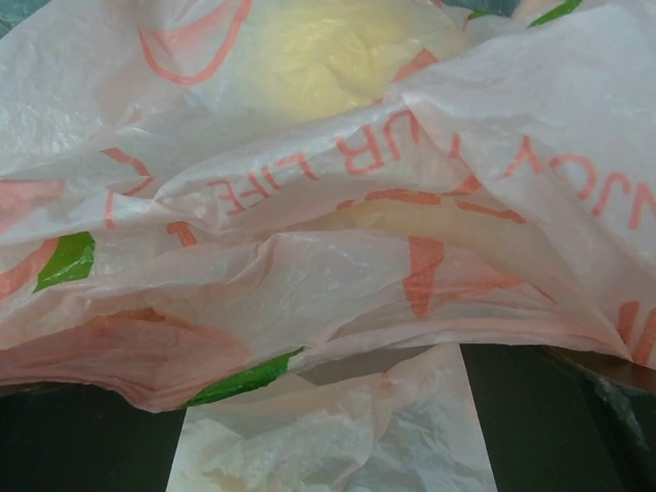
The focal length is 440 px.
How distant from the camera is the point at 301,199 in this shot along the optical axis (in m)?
0.143

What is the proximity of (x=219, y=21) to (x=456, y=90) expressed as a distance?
9.6 cm

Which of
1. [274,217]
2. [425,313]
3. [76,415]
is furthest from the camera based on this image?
[274,217]

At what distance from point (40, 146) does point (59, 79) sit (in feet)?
0.084

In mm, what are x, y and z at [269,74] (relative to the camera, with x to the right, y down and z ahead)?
(-23, -66, 170)

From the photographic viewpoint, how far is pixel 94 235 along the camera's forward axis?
14.0cm

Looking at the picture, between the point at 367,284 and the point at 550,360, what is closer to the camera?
the point at 550,360

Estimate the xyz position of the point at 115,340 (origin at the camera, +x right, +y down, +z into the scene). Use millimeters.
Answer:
(-47, 21, 98)

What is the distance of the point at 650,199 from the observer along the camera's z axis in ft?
0.474

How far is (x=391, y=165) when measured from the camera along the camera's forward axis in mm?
144

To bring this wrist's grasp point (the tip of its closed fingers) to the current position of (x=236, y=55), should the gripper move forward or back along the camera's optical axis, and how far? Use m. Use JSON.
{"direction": "forward", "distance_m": 0.022}

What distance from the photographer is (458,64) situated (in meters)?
0.154

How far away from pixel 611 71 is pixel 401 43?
0.250ft

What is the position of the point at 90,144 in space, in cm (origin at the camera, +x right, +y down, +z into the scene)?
(-8.4, -3.6, 15.6)

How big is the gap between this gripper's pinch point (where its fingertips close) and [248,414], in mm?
50

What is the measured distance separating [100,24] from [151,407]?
0.469ft

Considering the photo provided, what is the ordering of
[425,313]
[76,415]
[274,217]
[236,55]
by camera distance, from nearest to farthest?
1. [76,415]
2. [425,313]
3. [274,217]
4. [236,55]

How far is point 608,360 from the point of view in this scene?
0.086 m

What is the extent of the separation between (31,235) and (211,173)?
59mm

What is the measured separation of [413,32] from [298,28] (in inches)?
1.78

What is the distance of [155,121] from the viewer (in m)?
0.164

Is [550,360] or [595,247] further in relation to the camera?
[595,247]

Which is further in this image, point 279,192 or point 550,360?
point 279,192

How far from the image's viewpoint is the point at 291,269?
0.429 ft

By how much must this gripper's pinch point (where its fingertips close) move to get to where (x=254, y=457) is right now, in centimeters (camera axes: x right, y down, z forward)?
(-2.7, 5.7, 0.7)

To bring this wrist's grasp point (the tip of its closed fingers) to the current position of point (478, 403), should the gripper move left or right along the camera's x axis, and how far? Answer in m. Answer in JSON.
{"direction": "right", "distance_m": 0.043}

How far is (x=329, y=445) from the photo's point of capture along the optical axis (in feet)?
0.509
